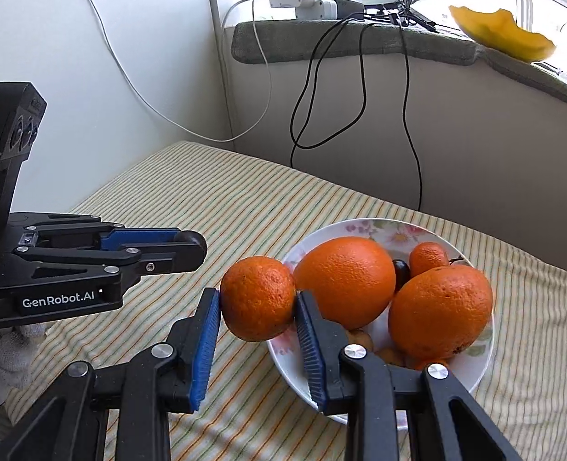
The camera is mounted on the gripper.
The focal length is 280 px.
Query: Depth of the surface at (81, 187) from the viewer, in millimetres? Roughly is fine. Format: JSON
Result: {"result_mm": 352}
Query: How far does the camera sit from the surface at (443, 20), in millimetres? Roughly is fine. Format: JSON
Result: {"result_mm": 359}
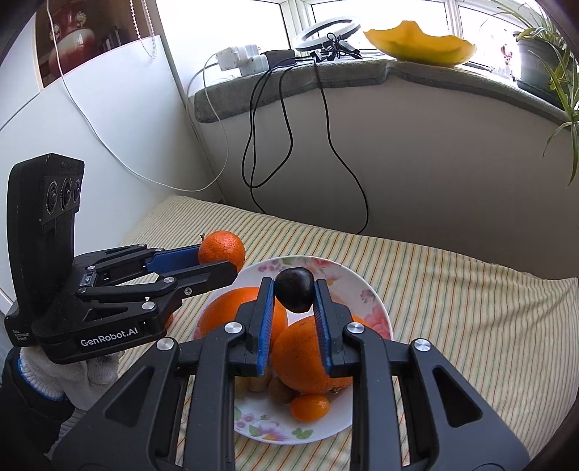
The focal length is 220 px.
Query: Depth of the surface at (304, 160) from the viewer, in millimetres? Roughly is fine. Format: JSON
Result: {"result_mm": 393}
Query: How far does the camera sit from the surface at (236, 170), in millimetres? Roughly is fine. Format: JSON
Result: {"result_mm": 504}
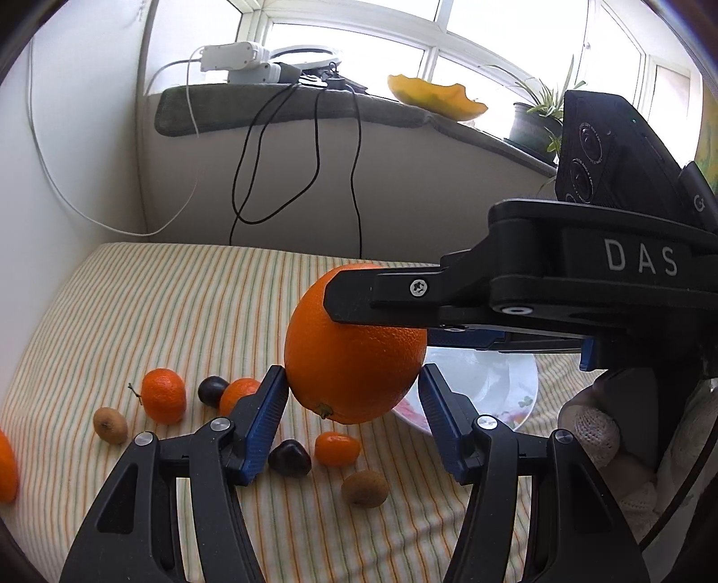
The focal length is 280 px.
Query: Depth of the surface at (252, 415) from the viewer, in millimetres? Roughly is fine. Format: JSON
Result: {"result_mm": 80}
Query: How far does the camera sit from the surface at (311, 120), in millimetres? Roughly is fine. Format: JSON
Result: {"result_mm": 327}
